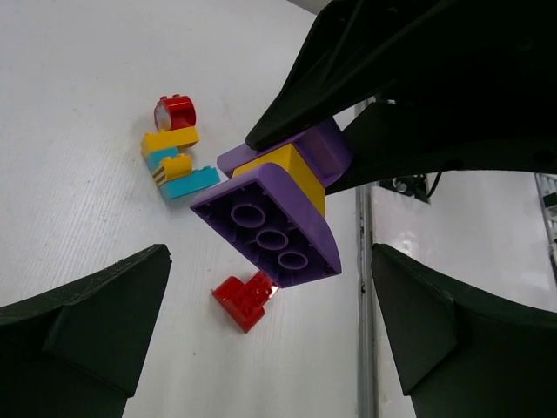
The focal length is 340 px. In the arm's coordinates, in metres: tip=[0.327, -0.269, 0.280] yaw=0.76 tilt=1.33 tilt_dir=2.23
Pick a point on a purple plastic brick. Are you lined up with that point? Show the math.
Purple plastic brick: pixel (259, 211)
Going straight down, the gripper lands at: (267, 250)
Gap right in the image ≈ -0.013 m
Gap up in the image ≈ 0.007 m
Image right, in the arm's axes = (cos(yaw), sin(yaw)) = (cos(0.76), sin(0.76)) = (0.725, 0.689)
Image up, in the arm's axes = (-sin(yaw), cos(yaw)) = (-0.689, 0.725)
Move = gap right * image right + gap up * image up = -0.013 * (0.725, 0.689) + 0.007 * (-0.689, 0.725) = (-0.014, -0.004) m
Goal = tip + move = (0.327, -0.269) + (-0.014, -0.004) = (0.313, -0.273) m
Length of the move = sqrt((-0.014)^2 + (-0.004)^2) = 0.015 m
Lined up (within 0.02 m)? 0.015 < 0.02, so yes
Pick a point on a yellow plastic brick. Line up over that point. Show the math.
Yellow plastic brick: pixel (183, 138)
Going straight down, the gripper lands at: (267, 250)
Gap right in the image ≈ -0.027 m
Gap up in the image ≈ 0.204 m
Image right, in the arm's axes = (cos(yaw), sin(yaw)) = (cos(0.76), sin(0.76)) = (0.725, 0.689)
Image up, in the arm's axes = (-sin(yaw), cos(yaw)) = (-0.689, 0.725)
Move = gap right * image right + gap up * image up = -0.027 * (0.725, 0.689) + 0.204 * (-0.689, 0.725) = (-0.160, 0.129) m
Goal = tip + move = (0.327, -0.269) + (-0.160, 0.129) = (0.167, -0.140) m
Length of the move = sqrt((-0.160)^2 + 0.129^2) = 0.206 m
Already lined up (within 0.02 m)? 0.206 >= 0.02, so no
